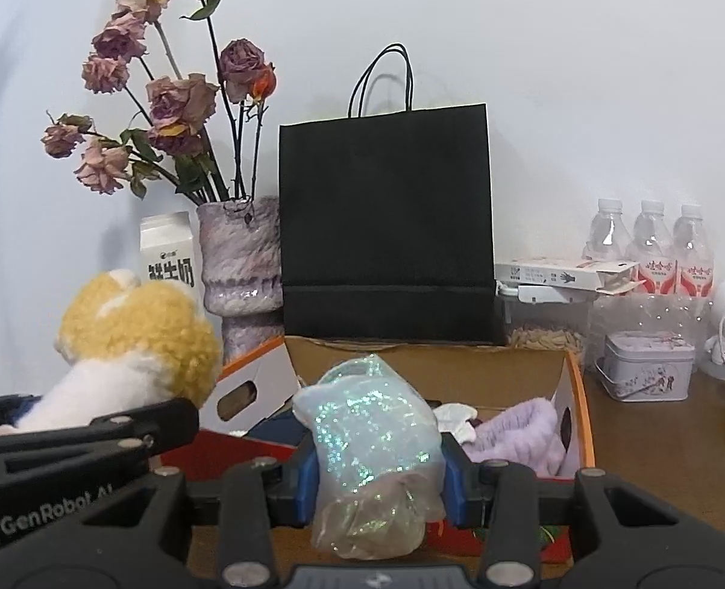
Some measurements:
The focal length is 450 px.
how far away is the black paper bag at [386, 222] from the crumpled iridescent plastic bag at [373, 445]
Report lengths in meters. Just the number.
0.400
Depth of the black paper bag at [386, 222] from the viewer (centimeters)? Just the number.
49.7
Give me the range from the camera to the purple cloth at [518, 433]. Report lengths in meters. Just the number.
0.271
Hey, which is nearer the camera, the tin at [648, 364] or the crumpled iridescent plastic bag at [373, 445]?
crumpled iridescent plastic bag
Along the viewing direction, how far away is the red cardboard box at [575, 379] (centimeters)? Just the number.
33.6
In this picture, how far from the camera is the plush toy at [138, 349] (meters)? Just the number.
0.157
